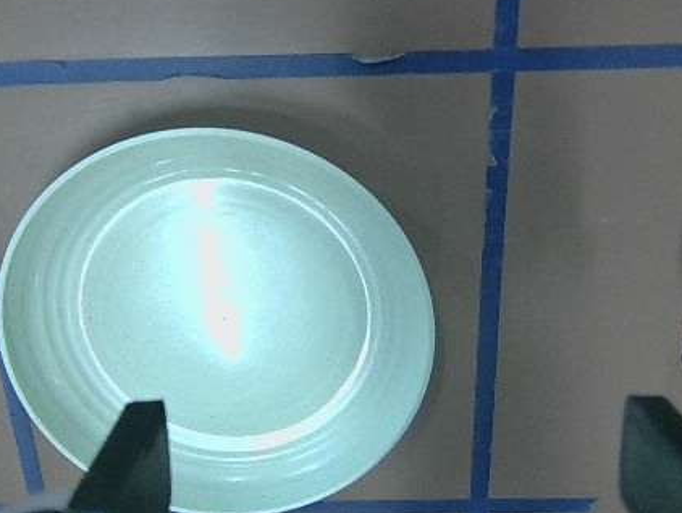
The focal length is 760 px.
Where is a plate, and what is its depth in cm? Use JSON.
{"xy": [214, 274], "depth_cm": 34.8}
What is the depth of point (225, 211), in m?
0.336
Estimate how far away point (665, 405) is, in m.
0.137
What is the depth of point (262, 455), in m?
0.380
